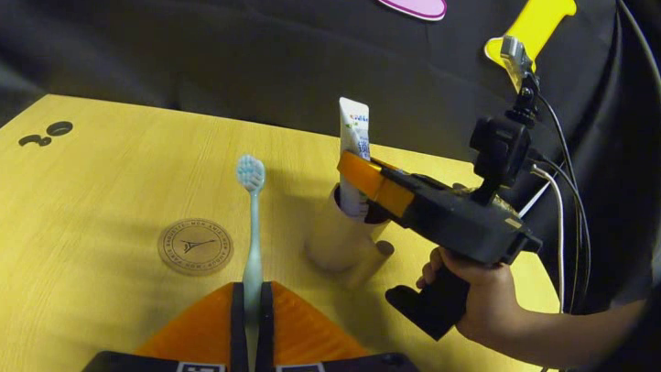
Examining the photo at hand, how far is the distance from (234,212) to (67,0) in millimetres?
494

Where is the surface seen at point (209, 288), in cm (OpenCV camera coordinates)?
(-12.0, 12.6, 27.4)

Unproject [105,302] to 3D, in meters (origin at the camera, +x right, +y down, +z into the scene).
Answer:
(-0.209, 0.142, 0.206)

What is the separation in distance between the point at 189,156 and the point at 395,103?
0.413 meters

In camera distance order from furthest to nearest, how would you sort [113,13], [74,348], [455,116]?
1. [455,116]
2. [113,13]
3. [74,348]

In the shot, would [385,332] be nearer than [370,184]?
No

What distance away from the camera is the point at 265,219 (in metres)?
0.382

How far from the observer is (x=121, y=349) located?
17.9 cm

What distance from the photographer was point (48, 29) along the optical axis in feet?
0.838

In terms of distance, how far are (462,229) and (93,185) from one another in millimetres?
424

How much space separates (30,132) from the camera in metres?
0.306

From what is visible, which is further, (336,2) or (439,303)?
(336,2)

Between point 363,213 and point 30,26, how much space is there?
2.122ft

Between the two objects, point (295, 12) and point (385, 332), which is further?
point (295, 12)

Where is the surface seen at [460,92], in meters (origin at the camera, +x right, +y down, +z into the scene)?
(0.293, -0.213, 0.561)

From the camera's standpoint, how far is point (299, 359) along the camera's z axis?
3.27 inches

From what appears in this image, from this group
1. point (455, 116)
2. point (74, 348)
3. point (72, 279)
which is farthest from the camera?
point (455, 116)

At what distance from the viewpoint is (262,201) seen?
0.407 m

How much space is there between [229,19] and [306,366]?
0.484 meters

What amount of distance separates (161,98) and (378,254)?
0.486m

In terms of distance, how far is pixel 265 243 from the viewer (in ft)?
1.151

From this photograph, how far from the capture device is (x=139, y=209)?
0.311 metres

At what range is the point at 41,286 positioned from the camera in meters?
0.174
